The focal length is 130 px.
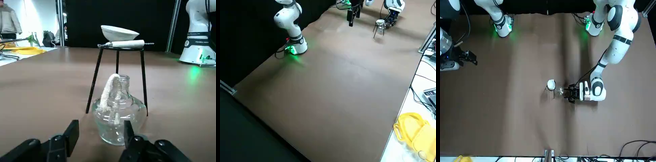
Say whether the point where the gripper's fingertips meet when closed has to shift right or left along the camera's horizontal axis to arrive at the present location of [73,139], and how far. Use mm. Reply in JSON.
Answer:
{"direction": "left", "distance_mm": 26}

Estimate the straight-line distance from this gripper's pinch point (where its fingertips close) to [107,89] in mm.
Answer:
48

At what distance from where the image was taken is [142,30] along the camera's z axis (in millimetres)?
1321

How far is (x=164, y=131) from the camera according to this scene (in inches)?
8.45

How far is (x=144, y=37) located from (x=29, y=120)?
4.400 feet

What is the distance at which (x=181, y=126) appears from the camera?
0.23 meters

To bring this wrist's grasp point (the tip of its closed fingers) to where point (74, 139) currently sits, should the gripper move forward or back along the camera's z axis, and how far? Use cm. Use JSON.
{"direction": "back", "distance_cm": 2.7}

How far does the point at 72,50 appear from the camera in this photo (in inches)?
46.86

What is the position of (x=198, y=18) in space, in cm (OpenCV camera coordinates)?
(50.7, -36.4, 73.1)

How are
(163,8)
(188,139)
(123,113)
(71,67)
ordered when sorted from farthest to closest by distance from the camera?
1. (163,8)
2. (71,67)
3. (188,139)
4. (123,113)

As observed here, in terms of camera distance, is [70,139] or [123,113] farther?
[123,113]

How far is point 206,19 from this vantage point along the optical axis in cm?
71.3

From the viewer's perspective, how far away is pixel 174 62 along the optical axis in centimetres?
85.1

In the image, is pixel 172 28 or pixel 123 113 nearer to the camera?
pixel 123 113

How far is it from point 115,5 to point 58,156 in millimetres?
1396

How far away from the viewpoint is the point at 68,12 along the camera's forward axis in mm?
1251

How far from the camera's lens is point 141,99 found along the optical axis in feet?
1.05

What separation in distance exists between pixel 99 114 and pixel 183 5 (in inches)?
56.40

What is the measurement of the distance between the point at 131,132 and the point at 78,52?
102.3 cm

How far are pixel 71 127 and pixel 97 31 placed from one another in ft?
4.30

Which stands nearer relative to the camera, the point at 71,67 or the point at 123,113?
the point at 123,113

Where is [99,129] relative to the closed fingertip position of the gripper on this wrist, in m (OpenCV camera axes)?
(-0.005, 0.018, 0.039)

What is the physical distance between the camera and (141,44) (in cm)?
21.3

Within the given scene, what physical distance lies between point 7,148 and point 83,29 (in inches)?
50.92

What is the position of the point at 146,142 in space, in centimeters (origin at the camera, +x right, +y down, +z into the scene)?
(3.1, 4.8, 10.5)

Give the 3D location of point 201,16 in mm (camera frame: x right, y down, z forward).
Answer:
(516, -371, 723)

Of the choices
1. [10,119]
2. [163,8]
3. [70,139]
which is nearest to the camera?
[70,139]
